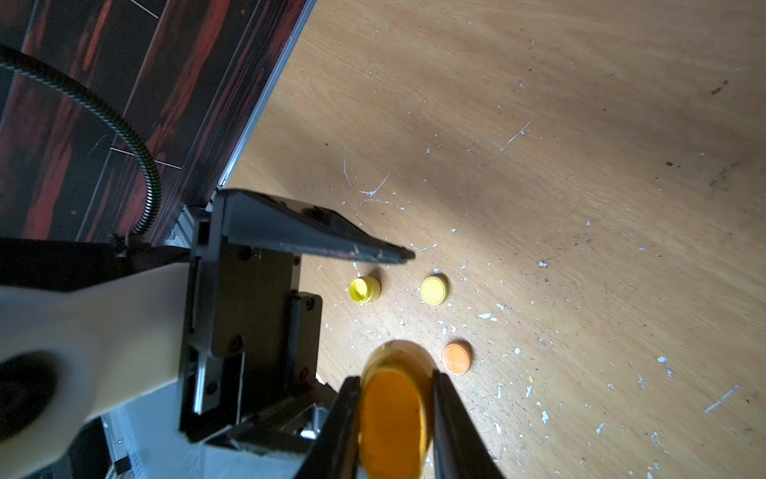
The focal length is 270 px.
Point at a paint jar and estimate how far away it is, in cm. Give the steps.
Location: (365, 286)
Opposite edges: (349, 293), (380, 286)
Size in the image = √((380 - 349)² + (293 - 286)²) = 32 px
True size ≈ 4.3 cm
Distance = focal length · true size / size in the image = 270 · 4.3 / 32 = 36.3 cm
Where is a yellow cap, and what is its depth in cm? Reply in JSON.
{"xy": [435, 283], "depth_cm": 32.8}
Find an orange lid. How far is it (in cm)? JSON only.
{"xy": [456, 356], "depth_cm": 30.8}
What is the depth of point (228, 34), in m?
0.513
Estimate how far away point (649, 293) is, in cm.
24.3
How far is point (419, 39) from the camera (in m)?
0.380
